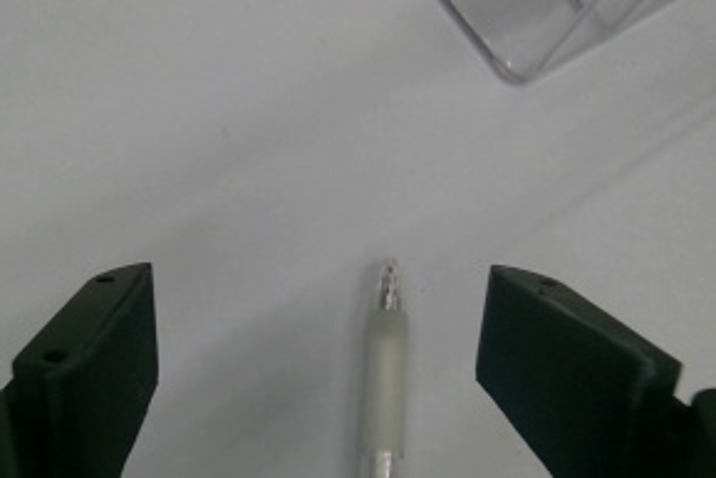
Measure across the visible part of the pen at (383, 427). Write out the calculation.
Real size ~ 1.2 cm
Edge pixels: (359, 426), (401, 428)
Size in the image = sqrt((401 - 359)**2 + (428 - 426)**2) = 42 px
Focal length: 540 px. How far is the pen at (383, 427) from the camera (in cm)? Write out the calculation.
Depth = focal length * real size / size in the image = 540 * 1.2 / 42 = 15.4 cm
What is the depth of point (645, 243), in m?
0.170
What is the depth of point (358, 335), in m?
0.158
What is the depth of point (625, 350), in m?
0.074
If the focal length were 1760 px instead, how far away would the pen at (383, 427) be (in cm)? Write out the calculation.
Depth = focal length * real size / size in the image = 1760 * 1.2 / 42 = 50.3 cm
